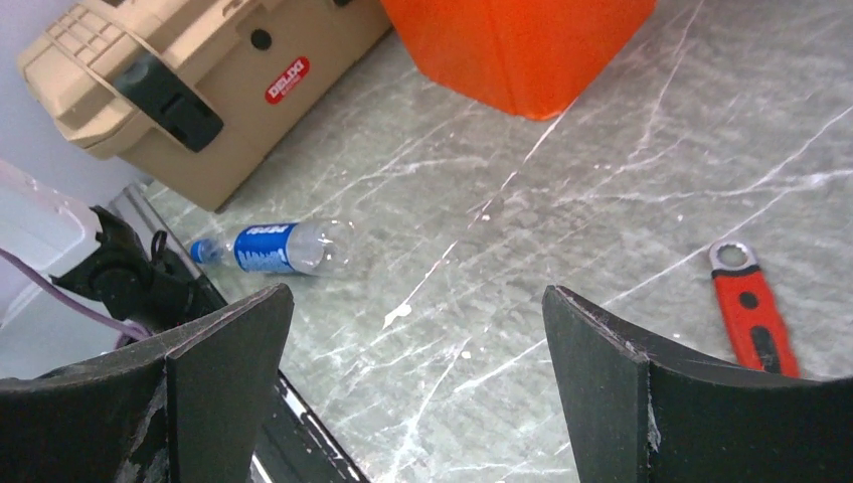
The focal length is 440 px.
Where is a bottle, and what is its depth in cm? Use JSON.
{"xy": [306, 247], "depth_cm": 44.3}
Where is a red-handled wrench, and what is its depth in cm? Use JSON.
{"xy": [756, 329], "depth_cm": 31.2}
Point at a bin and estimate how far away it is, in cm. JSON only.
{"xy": [176, 83], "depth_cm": 45.8}
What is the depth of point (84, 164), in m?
0.650
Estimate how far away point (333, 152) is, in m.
0.578
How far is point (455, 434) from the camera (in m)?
0.362
